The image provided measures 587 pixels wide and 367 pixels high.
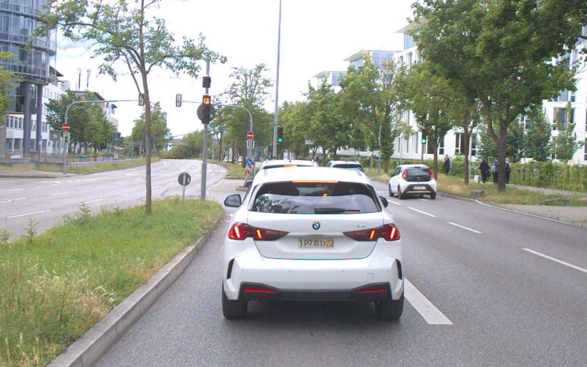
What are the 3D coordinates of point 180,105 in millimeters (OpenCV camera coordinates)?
(-9205, -6056, 58134)

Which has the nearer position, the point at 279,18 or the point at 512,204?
the point at 512,204

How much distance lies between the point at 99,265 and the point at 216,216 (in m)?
8.95

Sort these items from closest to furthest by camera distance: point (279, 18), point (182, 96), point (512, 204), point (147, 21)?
point (147, 21)
point (512, 204)
point (279, 18)
point (182, 96)

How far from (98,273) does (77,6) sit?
31.1 ft

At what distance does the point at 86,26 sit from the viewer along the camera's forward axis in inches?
616

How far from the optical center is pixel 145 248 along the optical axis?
1061 cm

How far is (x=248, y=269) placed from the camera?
6500 mm

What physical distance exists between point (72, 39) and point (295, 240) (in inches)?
441

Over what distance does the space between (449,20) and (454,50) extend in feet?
4.43

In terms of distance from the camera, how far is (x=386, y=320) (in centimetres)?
646

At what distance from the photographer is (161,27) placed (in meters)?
15.6

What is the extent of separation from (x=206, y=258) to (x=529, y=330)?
5974 millimetres

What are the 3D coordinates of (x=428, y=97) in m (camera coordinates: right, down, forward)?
(7.19, -4.38, 37.67)

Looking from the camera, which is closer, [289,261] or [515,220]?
[289,261]

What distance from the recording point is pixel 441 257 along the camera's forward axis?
12.1m

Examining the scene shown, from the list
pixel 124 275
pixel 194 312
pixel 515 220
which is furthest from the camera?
pixel 515 220

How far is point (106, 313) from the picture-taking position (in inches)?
254

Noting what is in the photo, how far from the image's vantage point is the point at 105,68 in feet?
55.3

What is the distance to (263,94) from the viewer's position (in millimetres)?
76695

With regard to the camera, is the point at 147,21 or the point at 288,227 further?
the point at 147,21

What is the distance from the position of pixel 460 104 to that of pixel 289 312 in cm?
3201

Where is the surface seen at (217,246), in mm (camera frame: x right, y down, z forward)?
(-1389, 1106, 13132)
